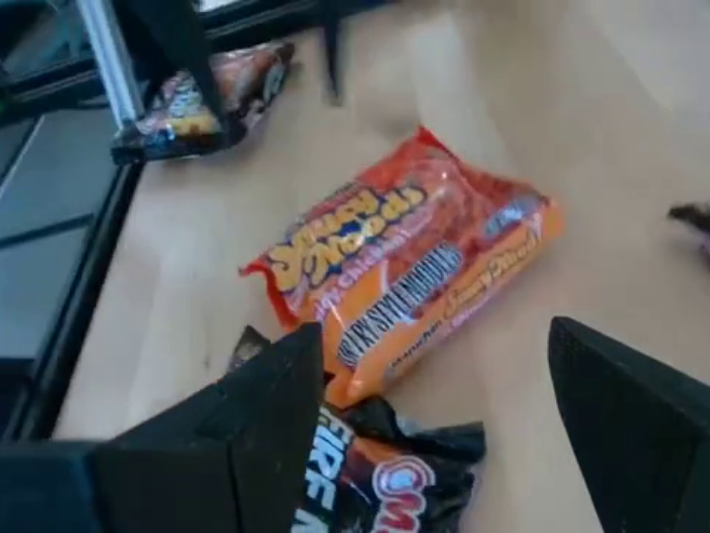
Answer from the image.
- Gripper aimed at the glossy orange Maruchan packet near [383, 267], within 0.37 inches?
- nope
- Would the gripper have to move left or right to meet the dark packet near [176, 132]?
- left
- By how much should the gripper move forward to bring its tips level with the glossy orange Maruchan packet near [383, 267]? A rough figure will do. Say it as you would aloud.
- four inches
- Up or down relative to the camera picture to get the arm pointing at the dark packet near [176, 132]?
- up
